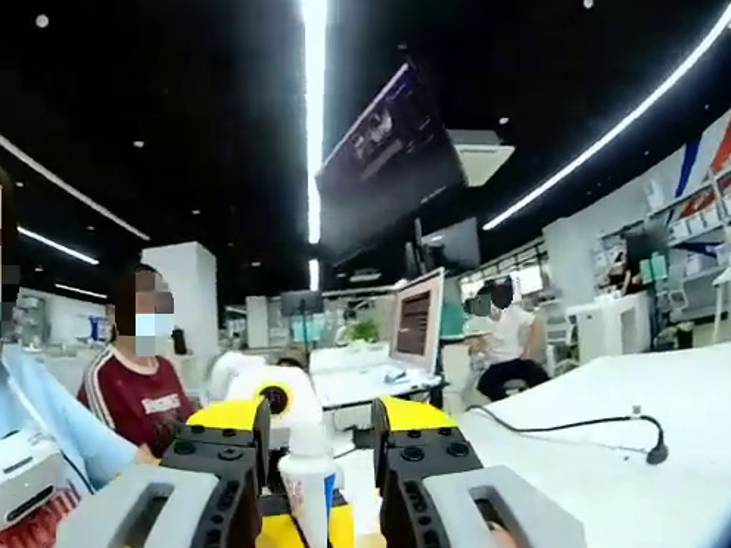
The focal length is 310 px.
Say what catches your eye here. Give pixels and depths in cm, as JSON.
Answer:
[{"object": "blue-marked tube", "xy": [313, 492], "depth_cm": 11.0}, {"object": "monitor", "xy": [414, 321], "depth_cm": 80.2}, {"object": "cap", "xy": [305, 445], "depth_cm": 12.2}]

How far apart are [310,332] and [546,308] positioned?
319.5 centimetres

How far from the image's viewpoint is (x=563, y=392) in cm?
64.7

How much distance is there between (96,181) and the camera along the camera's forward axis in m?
2.442

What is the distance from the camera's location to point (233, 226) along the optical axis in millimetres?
4254

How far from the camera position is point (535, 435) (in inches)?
18.30

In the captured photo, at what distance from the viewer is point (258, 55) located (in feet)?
5.590

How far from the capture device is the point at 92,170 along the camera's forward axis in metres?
2.241

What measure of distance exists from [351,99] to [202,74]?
126.2 centimetres

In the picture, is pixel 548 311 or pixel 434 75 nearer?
pixel 434 75

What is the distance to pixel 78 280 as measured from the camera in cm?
416.5

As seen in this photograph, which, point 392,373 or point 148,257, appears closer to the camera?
point 392,373

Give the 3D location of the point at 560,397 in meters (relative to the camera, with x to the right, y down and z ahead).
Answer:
(0.499, 0.308, 0.626)

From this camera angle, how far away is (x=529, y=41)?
1.749 meters

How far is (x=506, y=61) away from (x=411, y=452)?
291.7 cm

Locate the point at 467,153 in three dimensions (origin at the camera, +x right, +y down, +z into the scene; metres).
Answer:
(1.075, -1.198, 2.897)

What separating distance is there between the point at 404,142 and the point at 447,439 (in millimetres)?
721

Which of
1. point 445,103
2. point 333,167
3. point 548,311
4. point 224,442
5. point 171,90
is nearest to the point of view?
point 224,442
